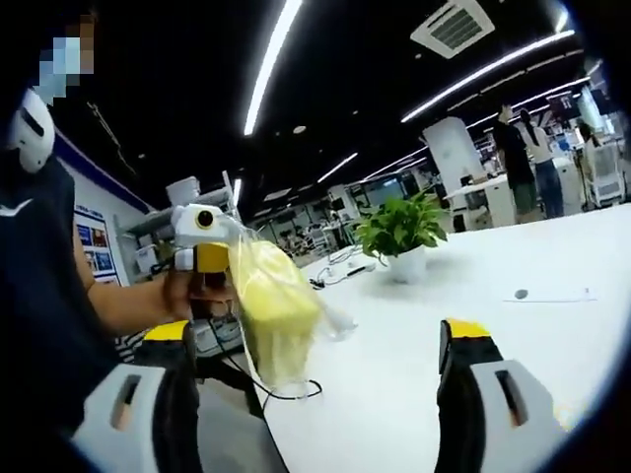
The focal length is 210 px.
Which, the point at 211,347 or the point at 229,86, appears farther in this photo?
the point at 211,347

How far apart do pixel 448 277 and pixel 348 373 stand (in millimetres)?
471

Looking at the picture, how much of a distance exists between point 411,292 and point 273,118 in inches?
117.07

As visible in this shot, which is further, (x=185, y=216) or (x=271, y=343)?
(x=185, y=216)

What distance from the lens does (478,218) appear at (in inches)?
117.91

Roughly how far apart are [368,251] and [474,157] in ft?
16.28

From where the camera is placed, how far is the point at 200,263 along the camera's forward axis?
156 mm

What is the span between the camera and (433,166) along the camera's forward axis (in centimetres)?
461.9

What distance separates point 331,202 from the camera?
5.51 m

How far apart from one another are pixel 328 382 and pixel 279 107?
3064 mm

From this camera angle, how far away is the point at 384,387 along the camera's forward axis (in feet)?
0.98

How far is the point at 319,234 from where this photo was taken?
567.6 centimetres

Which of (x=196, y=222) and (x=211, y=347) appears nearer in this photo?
(x=196, y=222)

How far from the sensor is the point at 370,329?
530 millimetres

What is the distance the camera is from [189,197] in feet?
6.68

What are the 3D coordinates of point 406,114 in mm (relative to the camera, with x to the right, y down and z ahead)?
(1737, -2318, 3301)

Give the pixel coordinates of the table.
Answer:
(552, 335)

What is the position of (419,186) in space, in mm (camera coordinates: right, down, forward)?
(2682, -1235, 4910)
